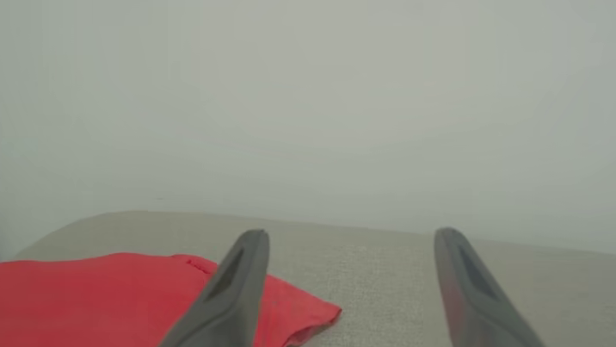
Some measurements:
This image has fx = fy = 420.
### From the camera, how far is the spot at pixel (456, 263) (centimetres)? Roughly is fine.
9 centimetres

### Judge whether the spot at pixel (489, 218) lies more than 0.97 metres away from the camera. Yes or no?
no

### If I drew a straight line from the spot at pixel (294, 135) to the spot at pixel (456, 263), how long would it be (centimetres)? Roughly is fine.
57 centimetres

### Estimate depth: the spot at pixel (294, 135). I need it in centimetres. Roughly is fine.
65 centimetres

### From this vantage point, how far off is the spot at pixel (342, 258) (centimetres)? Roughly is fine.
43 centimetres

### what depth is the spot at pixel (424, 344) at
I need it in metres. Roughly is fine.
0.30 metres

